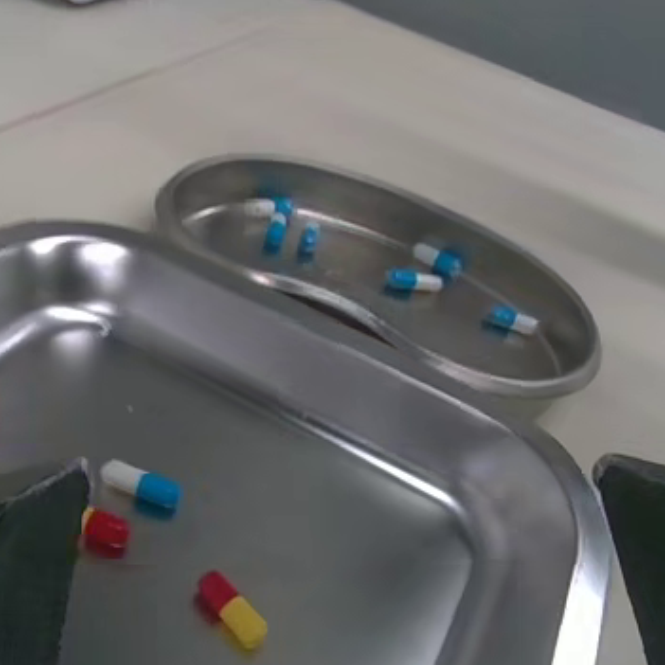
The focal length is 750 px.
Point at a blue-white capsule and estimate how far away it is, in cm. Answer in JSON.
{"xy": [444, 262], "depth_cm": 33.1}
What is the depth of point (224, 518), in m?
0.21
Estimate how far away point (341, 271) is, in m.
0.32
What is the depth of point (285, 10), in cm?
60.5
